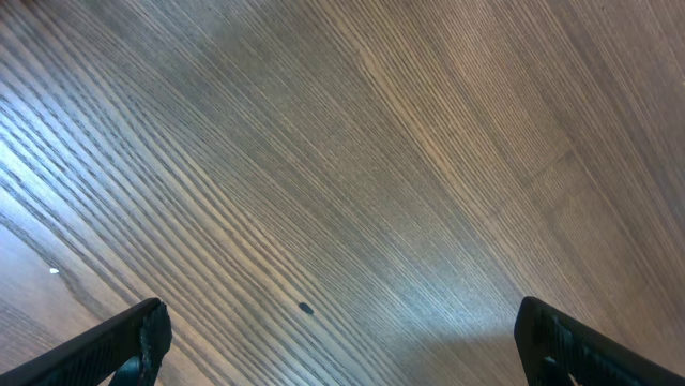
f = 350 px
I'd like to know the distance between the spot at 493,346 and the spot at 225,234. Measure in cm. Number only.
24.9

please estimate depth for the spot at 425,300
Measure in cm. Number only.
28.1

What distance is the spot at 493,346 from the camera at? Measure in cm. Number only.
30.5

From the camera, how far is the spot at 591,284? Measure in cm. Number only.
31.2

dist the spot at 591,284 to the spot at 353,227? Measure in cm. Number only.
23.2

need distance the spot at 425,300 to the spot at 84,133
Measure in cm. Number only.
26.6

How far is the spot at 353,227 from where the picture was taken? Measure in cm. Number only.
25.5

